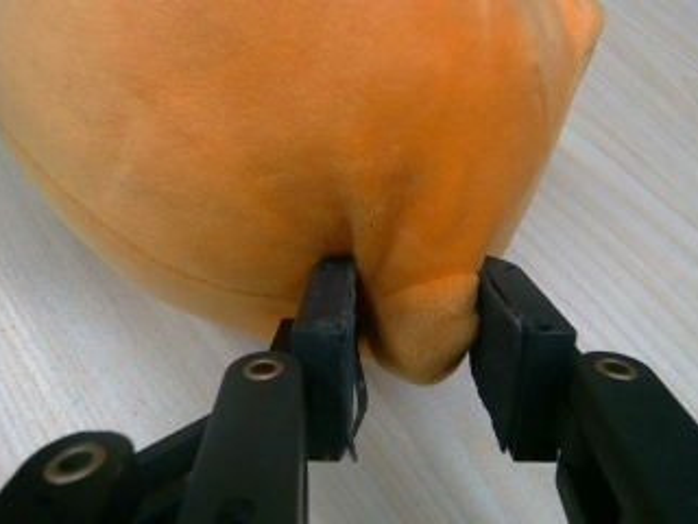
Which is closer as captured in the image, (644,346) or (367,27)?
(367,27)

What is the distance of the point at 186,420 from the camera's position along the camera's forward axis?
0.143m

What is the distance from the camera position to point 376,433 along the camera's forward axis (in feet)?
0.474

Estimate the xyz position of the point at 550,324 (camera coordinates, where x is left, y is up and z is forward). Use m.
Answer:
(-0.032, -0.010, 0.073)

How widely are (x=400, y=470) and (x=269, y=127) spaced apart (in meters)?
0.104

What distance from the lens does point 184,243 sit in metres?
0.091

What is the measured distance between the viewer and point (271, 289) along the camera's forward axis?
0.098 metres

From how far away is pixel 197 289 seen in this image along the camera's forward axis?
102 millimetres

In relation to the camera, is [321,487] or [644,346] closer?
[321,487]

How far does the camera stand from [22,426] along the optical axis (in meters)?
0.140

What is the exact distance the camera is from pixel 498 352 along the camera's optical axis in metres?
0.080

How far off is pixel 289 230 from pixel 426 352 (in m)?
0.034

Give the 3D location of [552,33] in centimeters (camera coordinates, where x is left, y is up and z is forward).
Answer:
(-3.8, 4.2, 8.6)

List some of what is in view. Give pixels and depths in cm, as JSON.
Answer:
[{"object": "plush toy", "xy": [271, 140], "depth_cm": 9.9}]

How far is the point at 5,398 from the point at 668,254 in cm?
22.9

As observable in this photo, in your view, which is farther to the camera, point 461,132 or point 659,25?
point 659,25

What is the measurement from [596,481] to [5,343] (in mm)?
162

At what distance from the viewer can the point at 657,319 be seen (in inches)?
6.48
